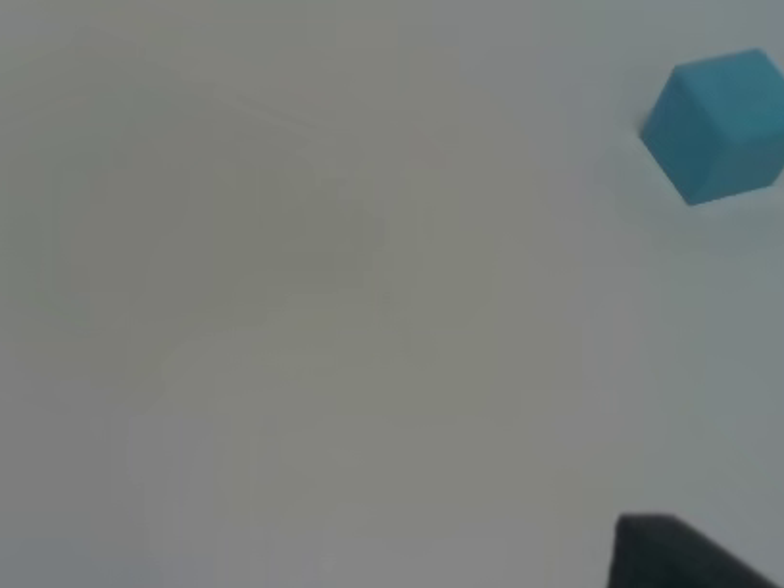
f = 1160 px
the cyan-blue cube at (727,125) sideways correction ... Right: 7.3 inches
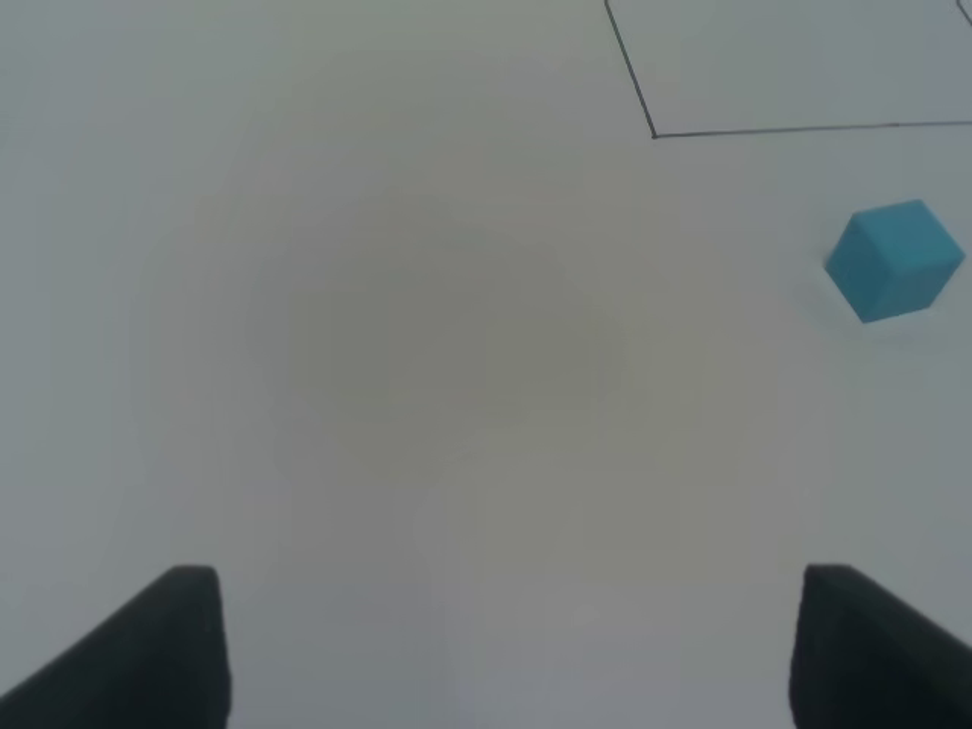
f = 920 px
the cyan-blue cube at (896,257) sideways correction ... Right: 7.4 inches
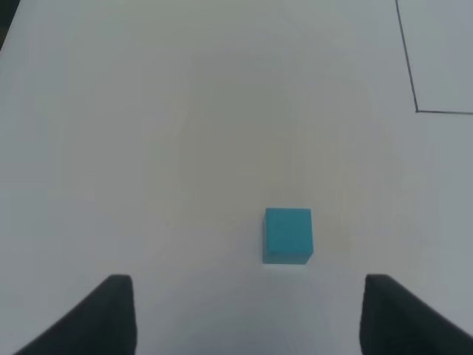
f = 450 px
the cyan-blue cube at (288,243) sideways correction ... Right: 1.5 inches
